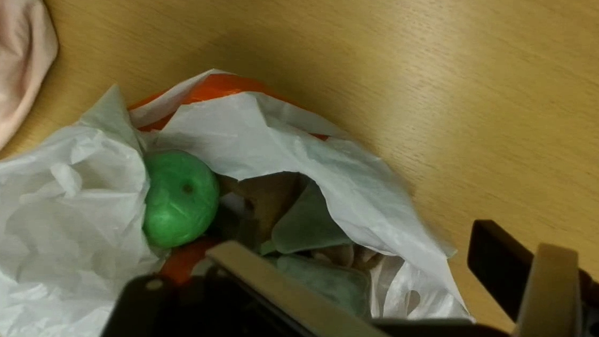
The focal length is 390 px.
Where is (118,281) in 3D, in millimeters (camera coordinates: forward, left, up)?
(261, 122, -77)

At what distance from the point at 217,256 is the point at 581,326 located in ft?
0.300

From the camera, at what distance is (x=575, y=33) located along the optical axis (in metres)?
0.335

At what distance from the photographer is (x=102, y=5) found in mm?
351

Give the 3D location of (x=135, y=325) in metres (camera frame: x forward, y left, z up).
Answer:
(0.086, 0.037, -0.035)

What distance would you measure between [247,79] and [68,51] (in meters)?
0.187

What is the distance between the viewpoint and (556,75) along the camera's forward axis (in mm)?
344

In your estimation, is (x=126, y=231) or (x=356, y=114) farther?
(x=356, y=114)

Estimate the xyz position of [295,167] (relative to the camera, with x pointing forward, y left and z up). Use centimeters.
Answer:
(27.7, 0.3, 0.0)

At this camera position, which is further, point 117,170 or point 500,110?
point 500,110

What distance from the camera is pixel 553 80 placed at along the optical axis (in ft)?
1.134

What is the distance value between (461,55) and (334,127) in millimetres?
131

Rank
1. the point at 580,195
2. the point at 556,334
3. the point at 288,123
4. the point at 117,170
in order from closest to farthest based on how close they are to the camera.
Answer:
the point at 556,334, the point at 117,170, the point at 288,123, the point at 580,195

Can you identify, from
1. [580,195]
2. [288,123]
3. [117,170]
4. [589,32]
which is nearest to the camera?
[117,170]

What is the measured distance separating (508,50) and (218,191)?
0.273 m

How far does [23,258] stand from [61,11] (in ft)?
0.758

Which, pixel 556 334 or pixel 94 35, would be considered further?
pixel 94 35

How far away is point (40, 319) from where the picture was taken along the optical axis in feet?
0.818

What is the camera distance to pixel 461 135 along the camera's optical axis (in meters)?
0.363

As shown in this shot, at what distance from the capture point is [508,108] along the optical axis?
1.162 feet

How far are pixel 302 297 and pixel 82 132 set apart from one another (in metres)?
0.222

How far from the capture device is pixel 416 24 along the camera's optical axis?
341mm

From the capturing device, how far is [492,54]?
0.343m
